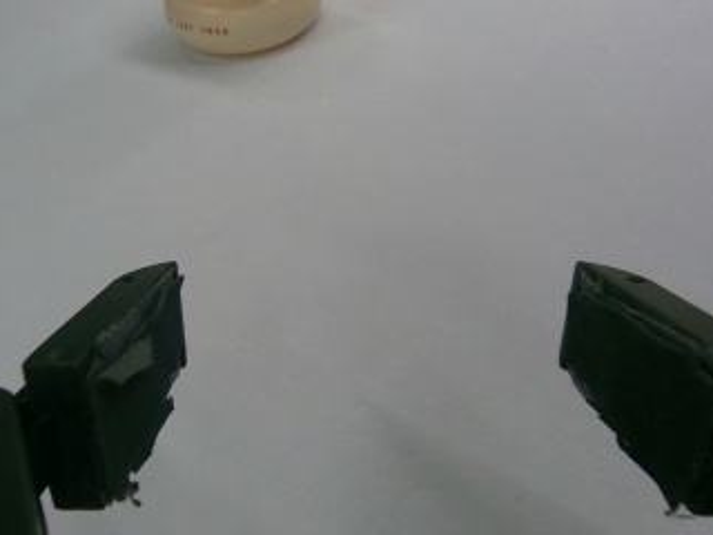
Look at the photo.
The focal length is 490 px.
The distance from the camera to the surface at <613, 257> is 187 mm.
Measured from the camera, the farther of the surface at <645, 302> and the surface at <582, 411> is the surface at <582, 411>.
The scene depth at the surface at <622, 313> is 81 mm.
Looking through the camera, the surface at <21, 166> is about 244 mm away.
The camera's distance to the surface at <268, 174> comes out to 228 mm.
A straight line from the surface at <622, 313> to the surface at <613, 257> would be 119 mm long.
